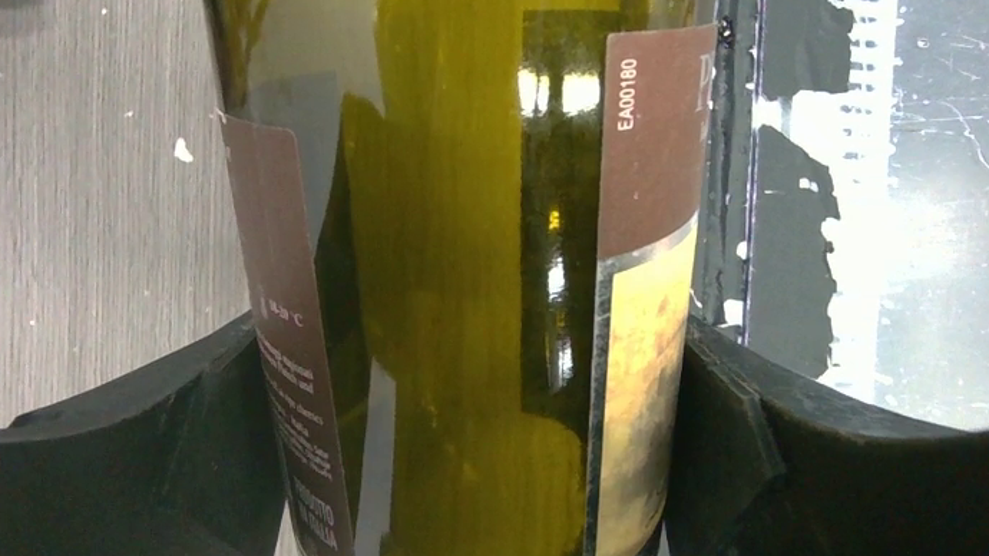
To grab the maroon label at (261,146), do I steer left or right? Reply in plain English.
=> The lateral correction needed for the maroon label at (261,146) is to the left.
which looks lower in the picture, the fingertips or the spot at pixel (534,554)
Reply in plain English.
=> In the picture, the spot at pixel (534,554) appears lower than the fingertips.
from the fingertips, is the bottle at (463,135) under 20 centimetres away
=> Yes.
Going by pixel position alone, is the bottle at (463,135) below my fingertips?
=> No.
